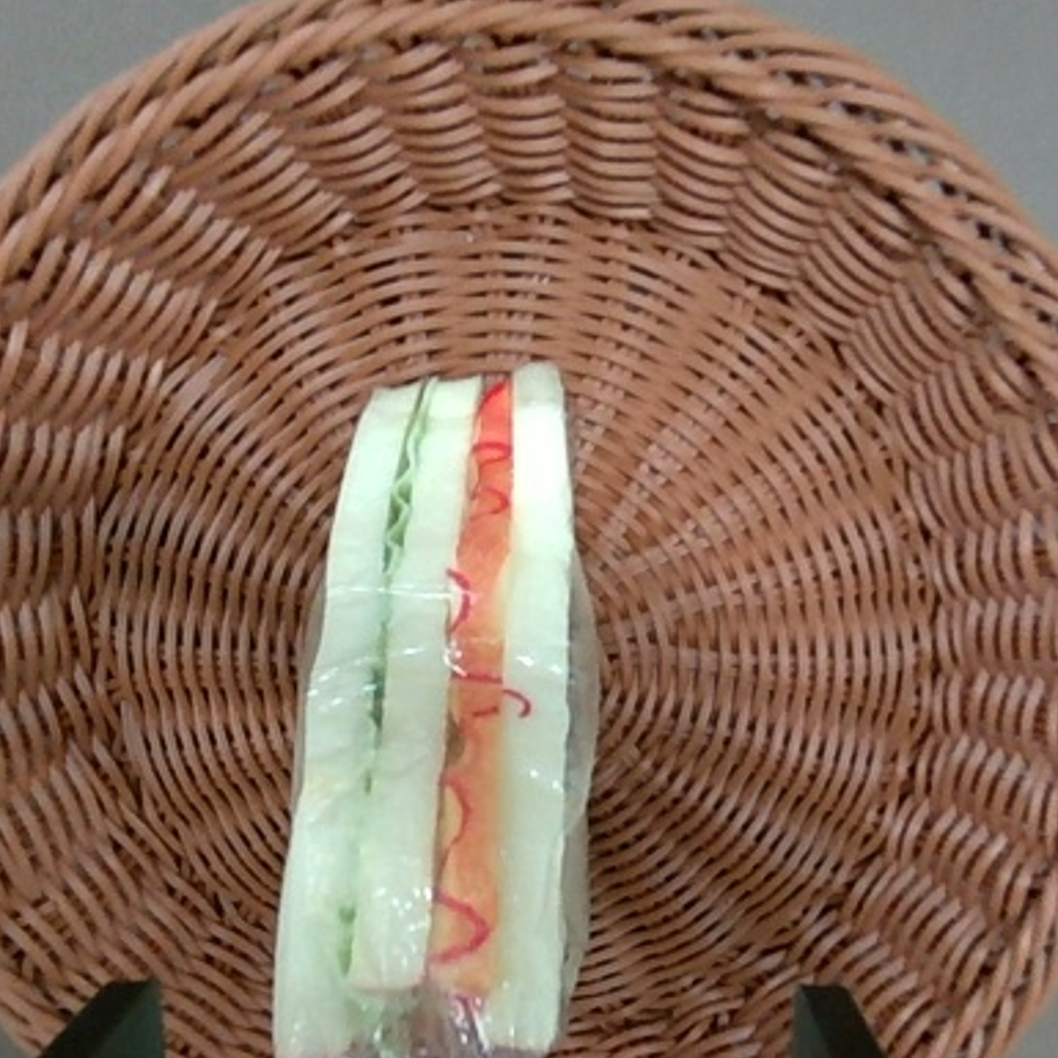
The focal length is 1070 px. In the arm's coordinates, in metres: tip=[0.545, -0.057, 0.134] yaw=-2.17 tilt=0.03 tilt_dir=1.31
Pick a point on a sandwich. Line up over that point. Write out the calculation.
Sandwich: at (446, 781)
Where the gripper would land: (493, 966)
Offset right in the picture ≈ -0.009 m
Offset up in the picture ≈ 0.025 m
Picture right, in the arm's axes = (cos(yaw), sin(yaw)) = (cos(-2.17), sin(-2.17)) = (-0.564, -0.826)
Picture up, in the arm's axes = (-sin(yaw), cos(yaw)) = (0.826, -0.564)
Move = offset right × picture right + offset up × picture up = -0.009 × (-0.564, -0.826) + 0.025 × (0.826, -0.564) = (0.026, -0.007) m
New position = tip + move = (0.545, -0.057) + (0.026, -0.007) = (0.571, -0.064) m
Length of the move = √(0.026² + (-0.007)²) = 0.027 m
Lined up before moving (within 0.02 m)? 0.027 ≥ 0.02, so no
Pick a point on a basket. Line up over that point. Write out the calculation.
Basket: at (916, 677)
Where the gripper would land: (493, 966)
Offset right in the picture ≈ 0.101 m
Offset up in the picture ≈ 0.026 m
Picture right, in the arm's axes = (cos(yaw), sin(yaw)) = (cos(-2.17), sin(-2.17)) = (-0.564, -0.826)
Picture up, in the arm's axes = (-sin(yaw), cos(yaw)) = (0.826, -0.564)
Move = offset right × picture right + offset up × picture up = 0.101 × (-0.564, -0.826) + 0.026 × (0.826, -0.564) = (-0.035, -0.098) m
New position = tip + move = (0.545, -0.057) + (-0.035, -0.098) = (0.510, -0.155) m
Length of the move = √((-0.035)² + (-0.098)²) = 0.104 m
Lined up before moving (within 0.02 m)? 0.104 ≥ 0.02, so no
